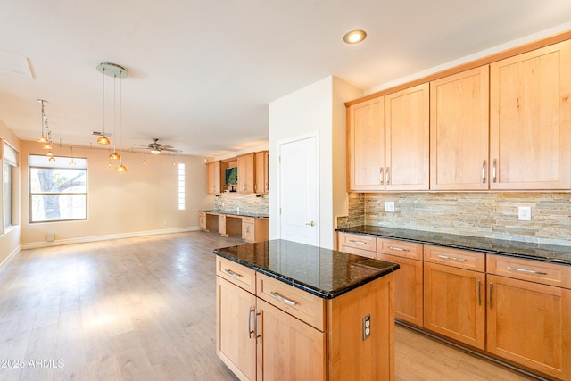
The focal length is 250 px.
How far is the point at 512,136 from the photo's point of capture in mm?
2072

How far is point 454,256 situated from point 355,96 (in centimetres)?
221

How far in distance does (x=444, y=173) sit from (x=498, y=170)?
0.40 meters

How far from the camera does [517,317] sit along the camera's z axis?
6.16 ft

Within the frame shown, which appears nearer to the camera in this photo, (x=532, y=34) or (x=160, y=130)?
(x=532, y=34)

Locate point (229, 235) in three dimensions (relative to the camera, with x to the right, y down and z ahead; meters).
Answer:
(-1.74, 1.39, 7.80)

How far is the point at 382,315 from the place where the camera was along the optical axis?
150cm

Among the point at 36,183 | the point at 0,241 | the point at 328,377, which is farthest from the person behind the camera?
the point at 36,183

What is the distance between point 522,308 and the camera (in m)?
1.86

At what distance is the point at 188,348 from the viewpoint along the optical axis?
229cm

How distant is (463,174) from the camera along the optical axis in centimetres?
234

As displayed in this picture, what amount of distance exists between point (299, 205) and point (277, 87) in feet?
5.20

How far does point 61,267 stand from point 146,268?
5.61 ft

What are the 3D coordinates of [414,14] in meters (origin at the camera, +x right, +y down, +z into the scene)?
(1.00, -1.36, 1.94)

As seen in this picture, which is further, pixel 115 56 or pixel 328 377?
pixel 115 56

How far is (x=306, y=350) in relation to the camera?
4.25 feet

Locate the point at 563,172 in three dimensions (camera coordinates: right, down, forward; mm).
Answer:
(2070, -133, 1861)

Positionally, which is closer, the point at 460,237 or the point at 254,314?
the point at 254,314

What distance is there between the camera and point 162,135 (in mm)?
5848

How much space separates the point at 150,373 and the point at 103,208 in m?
6.89

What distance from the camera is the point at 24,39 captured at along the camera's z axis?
7.13 feet

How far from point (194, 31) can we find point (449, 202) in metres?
3.00

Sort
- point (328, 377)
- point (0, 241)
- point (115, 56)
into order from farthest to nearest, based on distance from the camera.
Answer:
point (0, 241) > point (115, 56) > point (328, 377)
